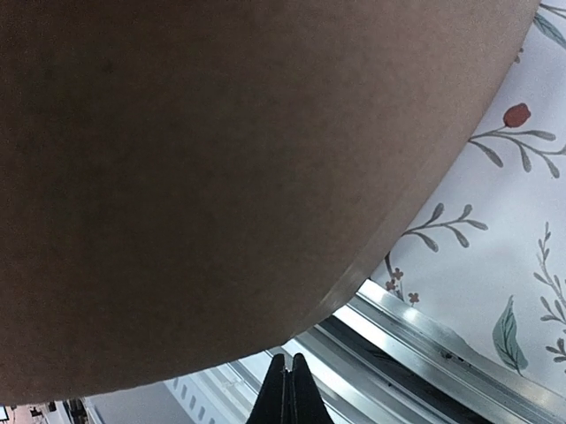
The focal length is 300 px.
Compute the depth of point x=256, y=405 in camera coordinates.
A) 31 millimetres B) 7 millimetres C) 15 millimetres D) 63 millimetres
D
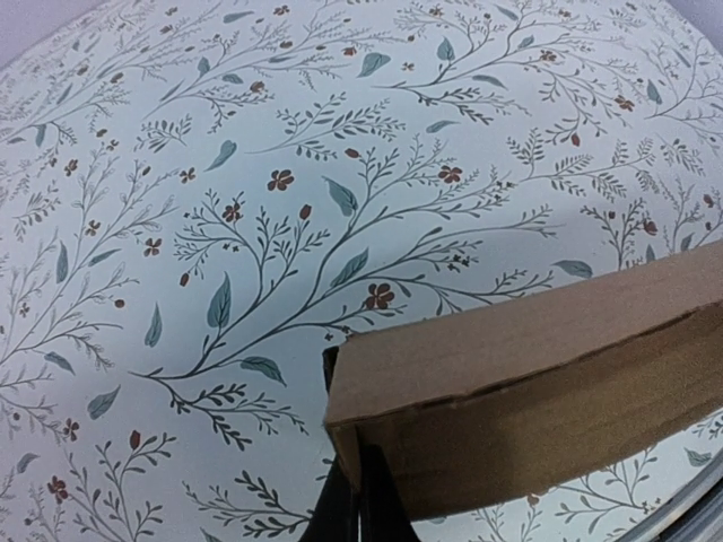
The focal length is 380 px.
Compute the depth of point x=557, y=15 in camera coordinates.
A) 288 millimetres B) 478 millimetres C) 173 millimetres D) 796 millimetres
A
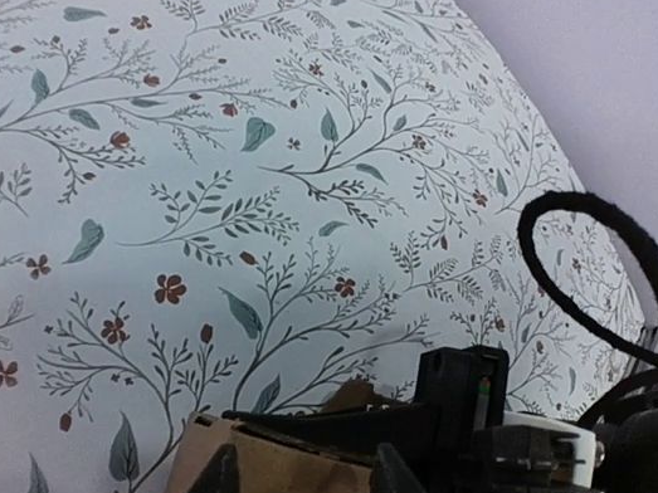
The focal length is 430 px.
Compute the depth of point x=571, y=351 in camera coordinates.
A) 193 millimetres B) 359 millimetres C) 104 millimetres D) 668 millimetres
B
